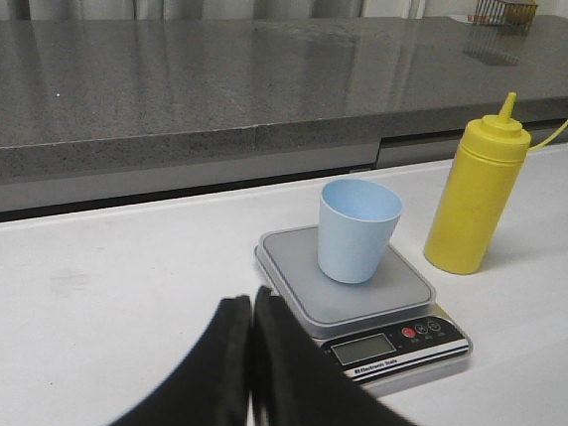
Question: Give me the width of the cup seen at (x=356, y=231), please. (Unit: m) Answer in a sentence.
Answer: A grasp on the cup seen at (x=356, y=231) requires a jaw opening of about 0.067 m.

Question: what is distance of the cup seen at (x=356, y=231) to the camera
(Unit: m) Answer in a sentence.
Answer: The cup seen at (x=356, y=231) appears at a camera distance of 0.427 m.

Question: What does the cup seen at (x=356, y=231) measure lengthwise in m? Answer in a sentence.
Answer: The maximum extent of the cup seen at (x=356, y=231) is roughly 0.101 m.

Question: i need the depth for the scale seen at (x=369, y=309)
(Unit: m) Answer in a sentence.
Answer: The camera is separated from the scale seen at (x=369, y=309) by 0.449 m.

